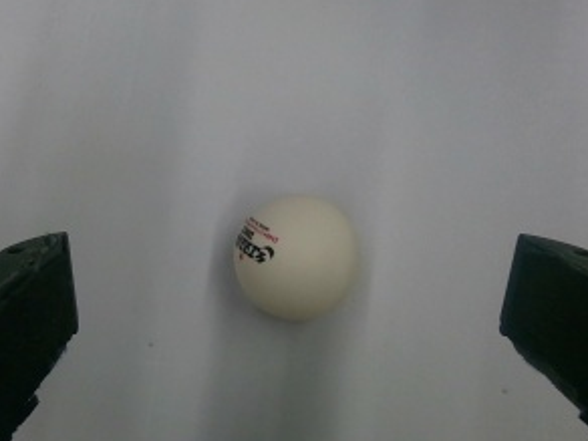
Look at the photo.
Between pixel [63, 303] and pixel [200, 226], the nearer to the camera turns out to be pixel [63, 303].
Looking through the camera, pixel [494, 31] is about 18 cm away.
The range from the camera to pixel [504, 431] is 16 cm.
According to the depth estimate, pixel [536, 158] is 17 cm from the camera.
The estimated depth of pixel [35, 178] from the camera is 17 cm.
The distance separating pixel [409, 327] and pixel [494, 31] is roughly 12 cm.
